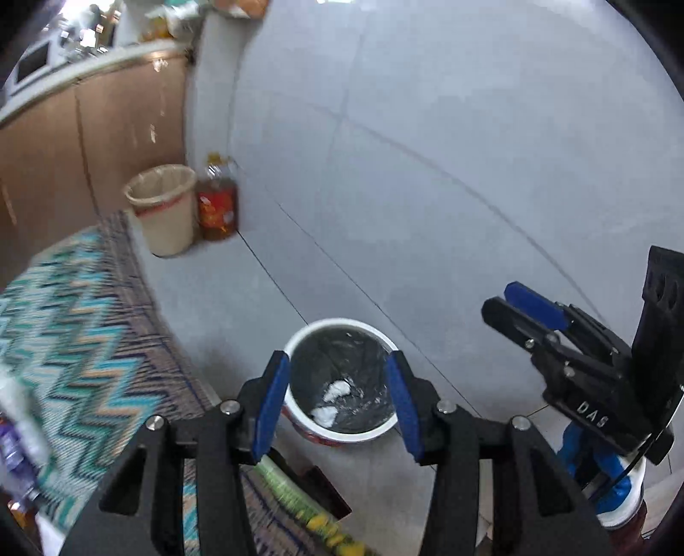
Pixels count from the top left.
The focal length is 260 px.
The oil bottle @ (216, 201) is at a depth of 33.7 inches.
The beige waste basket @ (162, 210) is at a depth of 27.4 inches.
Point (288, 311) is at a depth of 34.0 inches.
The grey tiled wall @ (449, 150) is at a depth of 11.8 inches.
